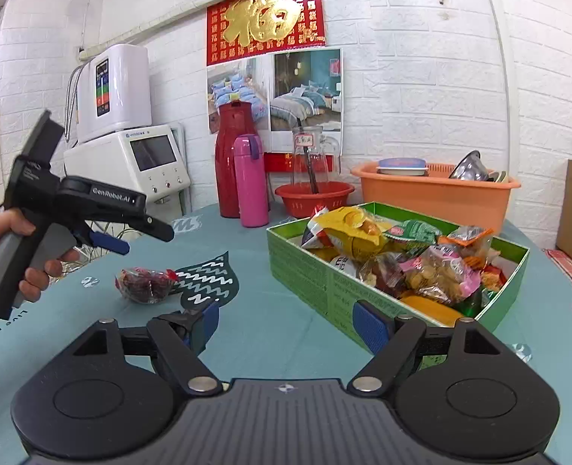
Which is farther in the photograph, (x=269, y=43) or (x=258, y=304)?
(x=269, y=43)

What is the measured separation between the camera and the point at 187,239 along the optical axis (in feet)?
1.88

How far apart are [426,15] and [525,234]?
0.64 metres

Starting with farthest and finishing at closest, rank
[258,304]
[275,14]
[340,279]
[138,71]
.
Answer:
[138,71], [275,14], [258,304], [340,279]

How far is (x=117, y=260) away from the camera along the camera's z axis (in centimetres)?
48.7

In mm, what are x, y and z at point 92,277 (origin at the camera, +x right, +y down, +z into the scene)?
(-353, 81, 417)

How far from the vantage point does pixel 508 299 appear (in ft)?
0.71

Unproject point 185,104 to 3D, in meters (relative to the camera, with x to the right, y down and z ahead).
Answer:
(-0.324, -0.414, 0.801)

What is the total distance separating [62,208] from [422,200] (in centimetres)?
48.4

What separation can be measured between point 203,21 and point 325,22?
398 mm

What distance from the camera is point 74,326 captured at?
280 millimetres

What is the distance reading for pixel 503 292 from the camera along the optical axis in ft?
0.60

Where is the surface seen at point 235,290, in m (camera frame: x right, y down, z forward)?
(-0.067, 0.077, 0.364)

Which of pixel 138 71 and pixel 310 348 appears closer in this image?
pixel 310 348

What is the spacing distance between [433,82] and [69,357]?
76.7 cm

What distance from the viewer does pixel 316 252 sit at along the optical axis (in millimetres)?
366

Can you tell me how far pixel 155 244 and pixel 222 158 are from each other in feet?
0.90

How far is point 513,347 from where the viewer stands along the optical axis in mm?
194

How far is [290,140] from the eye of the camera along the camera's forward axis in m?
0.71

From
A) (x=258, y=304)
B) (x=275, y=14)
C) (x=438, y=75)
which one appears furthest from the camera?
(x=275, y=14)

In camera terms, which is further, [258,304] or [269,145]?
[269,145]

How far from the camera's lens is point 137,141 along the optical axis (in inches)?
27.41

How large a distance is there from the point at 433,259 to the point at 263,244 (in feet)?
1.09
